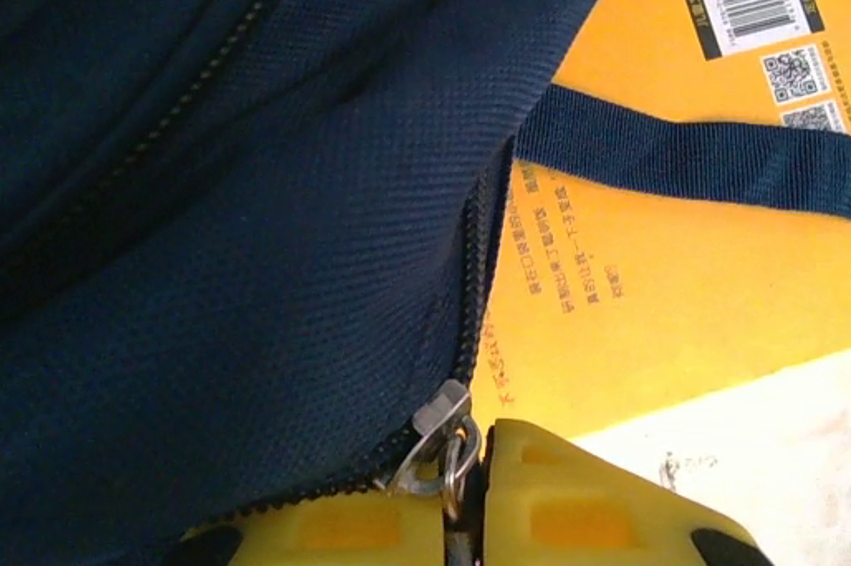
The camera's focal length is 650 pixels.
Q1. Fill the blank with right or left so the sentence is correct for the camera view: 'The gripper is not to the ___ of the yellow book at (639, 303).'
A1. Right

Q2. Suppose a half-photo thumbnail must include the part of the bag at (252, 55). Which half, left or right, should it show?
A2. Left

Q3. Seen from the wrist camera, if a straight sideways move brings the gripper against the yellow book at (639, 303), which side of the yellow book at (639, 303), right or left, stays untouched?
A3. Right

